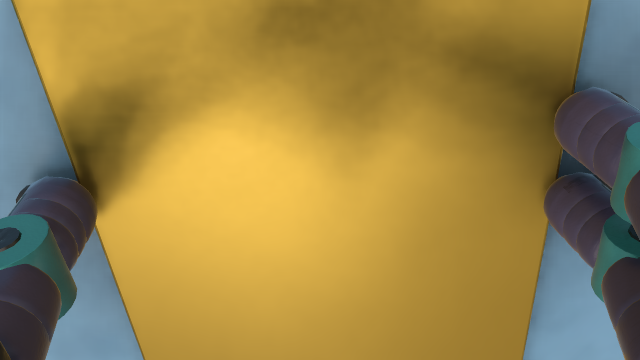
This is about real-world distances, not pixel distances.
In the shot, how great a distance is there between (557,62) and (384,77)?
1.26 inches

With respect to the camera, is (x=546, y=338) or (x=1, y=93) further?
(x=546, y=338)

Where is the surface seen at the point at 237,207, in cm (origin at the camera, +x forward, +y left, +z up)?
(12.3, 1.8, -0.6)

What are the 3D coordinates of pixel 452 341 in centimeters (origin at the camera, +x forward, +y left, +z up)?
(14.8, -3.4, -4.2)

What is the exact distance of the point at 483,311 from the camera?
0.467ft

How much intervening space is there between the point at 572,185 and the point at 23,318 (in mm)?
102

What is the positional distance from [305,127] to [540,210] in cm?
5.5

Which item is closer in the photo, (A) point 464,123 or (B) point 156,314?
(A) point 464,123

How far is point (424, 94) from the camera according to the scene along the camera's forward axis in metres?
0.109

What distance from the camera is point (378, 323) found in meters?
0.144

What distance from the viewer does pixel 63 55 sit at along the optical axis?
0.338ft

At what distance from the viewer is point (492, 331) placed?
14.6 centimetres

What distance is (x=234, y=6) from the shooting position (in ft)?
0.324

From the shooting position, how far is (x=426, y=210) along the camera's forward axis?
12.4 centimetres

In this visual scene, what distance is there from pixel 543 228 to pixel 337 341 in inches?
2.28

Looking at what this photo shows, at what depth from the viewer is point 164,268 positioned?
13.2 centimetres

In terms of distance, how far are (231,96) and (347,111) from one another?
0.073 ft

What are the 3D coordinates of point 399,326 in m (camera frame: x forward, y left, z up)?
(0.145, -0.020, -0.037)

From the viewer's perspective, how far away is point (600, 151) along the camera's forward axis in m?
0.098

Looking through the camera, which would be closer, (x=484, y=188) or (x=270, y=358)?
(x=484, y=188)

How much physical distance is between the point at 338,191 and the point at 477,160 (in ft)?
0.096
